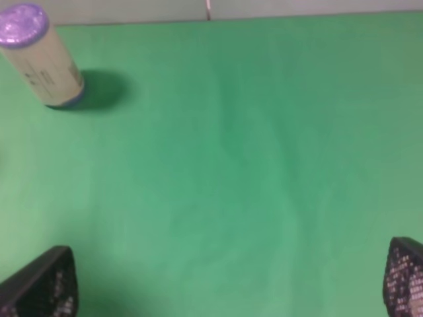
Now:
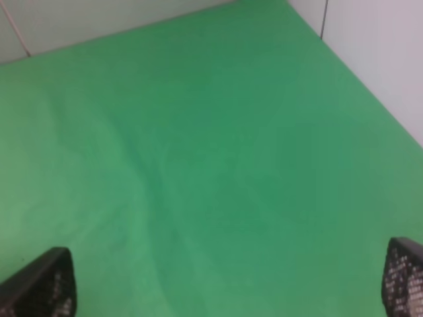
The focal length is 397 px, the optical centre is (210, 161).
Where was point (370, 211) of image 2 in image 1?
out of view
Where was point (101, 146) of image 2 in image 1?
[266, 160]
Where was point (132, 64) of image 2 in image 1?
[319, 60]
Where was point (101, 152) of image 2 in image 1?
[265, 167]
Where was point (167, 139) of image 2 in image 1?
[340, 176]
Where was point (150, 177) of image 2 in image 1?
[312, 219]
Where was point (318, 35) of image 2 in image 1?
out of view
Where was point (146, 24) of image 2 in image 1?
[348, 10]
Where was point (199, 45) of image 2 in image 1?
[406, 57]
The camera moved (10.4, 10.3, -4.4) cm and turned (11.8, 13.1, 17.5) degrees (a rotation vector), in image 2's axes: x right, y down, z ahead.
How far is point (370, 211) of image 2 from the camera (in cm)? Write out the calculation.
Match in image 1: out of view, so can't triangulate
Depth ~ 38.8 cm
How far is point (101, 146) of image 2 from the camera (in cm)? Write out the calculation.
Match in image 1: (266, 160)
Lens distortion: small
Without the rotation = (266, 160) rotated by (-11.8, -13.1, -17.5) degrees = (186, 238)
Shift in y = 238 - 146 = 92 px
Pixels from centre = 238 - 161 = 77 px
Depth = (focal length * move down - pixels from centre * move ahead) / shift = (397 * 10.3 - 77 * (-4.4)) / 92 = (4089.1 - (-338.8)) / 92 = 4427.9 / 92 = 48.1 cm
